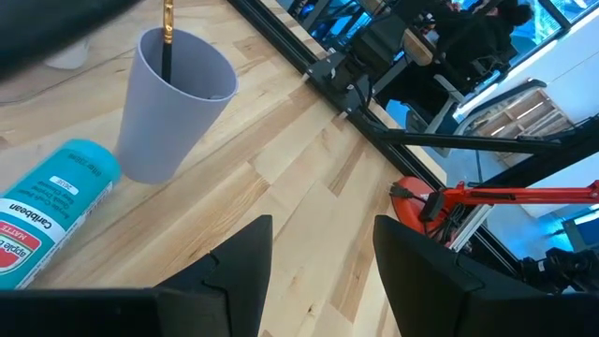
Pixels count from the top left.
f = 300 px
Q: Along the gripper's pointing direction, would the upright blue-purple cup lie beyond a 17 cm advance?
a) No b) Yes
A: a
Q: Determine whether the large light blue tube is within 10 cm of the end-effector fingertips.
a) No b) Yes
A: a
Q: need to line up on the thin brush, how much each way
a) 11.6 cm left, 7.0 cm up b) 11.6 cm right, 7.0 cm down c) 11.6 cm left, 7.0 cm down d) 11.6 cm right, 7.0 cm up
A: a
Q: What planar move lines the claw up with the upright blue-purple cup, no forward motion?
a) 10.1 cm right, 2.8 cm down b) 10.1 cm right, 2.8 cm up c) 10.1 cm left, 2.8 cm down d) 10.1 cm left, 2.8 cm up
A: d
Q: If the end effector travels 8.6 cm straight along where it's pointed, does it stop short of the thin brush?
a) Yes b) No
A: a
